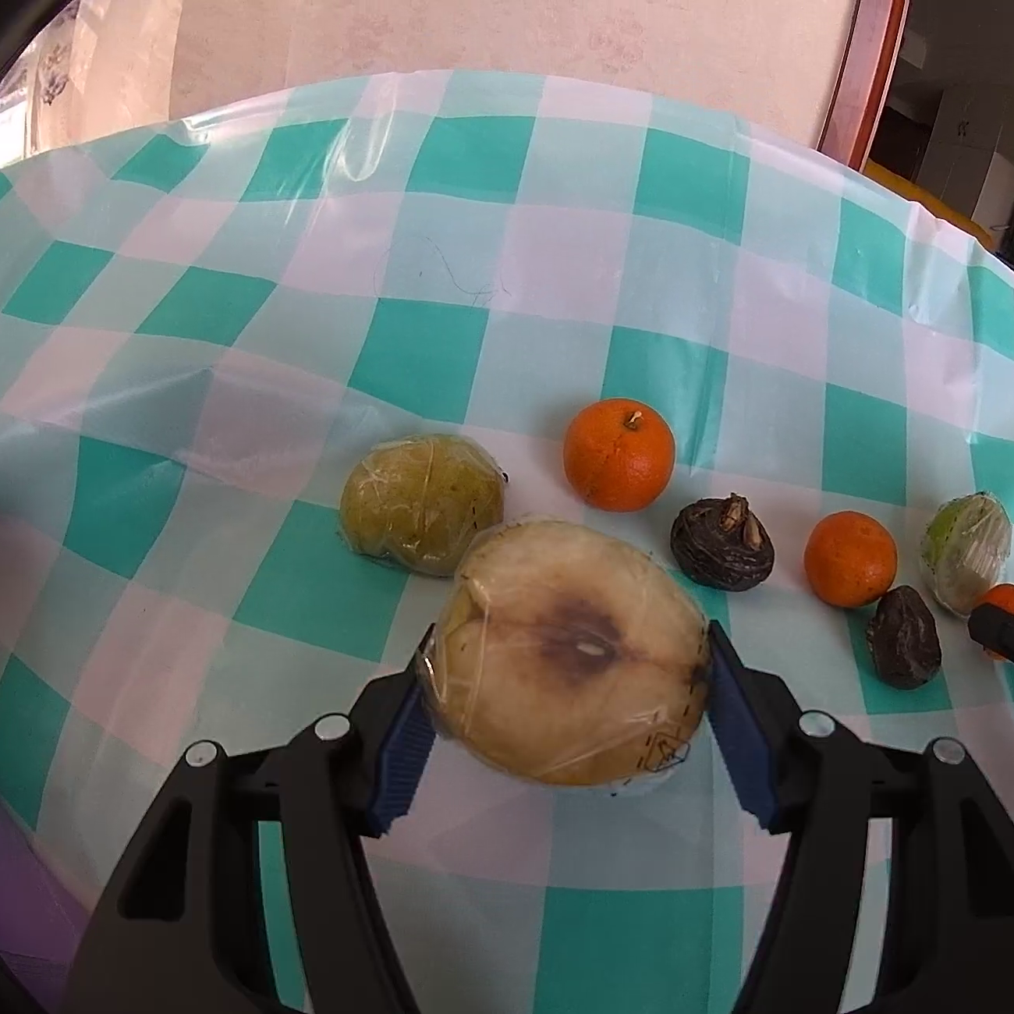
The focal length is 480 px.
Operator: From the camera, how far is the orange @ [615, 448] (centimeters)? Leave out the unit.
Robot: 17.2
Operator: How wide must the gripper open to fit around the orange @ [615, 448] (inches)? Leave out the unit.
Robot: 1.7
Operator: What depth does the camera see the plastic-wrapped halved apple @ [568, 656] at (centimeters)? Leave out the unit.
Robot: 9.6
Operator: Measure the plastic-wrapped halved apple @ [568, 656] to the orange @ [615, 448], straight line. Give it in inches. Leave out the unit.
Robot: 3.7
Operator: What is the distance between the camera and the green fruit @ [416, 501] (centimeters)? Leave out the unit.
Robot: 15.0
